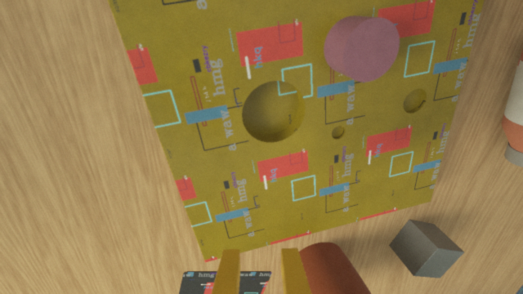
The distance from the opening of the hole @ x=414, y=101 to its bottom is 0.4 cm.
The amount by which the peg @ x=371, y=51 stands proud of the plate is 2.2 cm.
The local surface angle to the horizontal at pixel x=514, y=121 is 82°.
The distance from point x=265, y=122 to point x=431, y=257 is 20.6 cm.
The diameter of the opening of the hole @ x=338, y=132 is 1.0 cm.
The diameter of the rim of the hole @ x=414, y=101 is 1.7 cm.
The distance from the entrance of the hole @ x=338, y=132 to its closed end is 0.3 cm.
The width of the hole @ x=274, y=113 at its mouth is 3.9 cm.
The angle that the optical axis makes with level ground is 59°.
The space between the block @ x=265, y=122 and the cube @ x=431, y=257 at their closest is 4.3 cm.
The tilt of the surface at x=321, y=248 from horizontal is 85°.
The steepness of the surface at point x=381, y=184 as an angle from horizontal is 0°.
